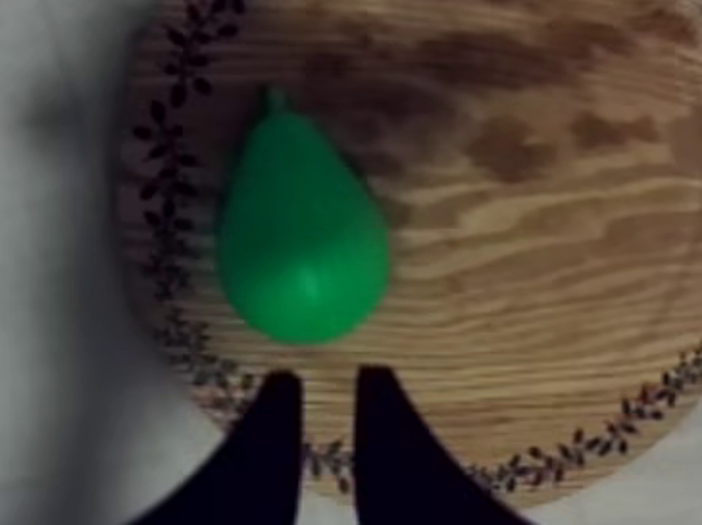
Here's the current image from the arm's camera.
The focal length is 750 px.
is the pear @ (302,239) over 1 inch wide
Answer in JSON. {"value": true}
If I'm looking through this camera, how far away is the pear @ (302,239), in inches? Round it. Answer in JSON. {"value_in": 9}
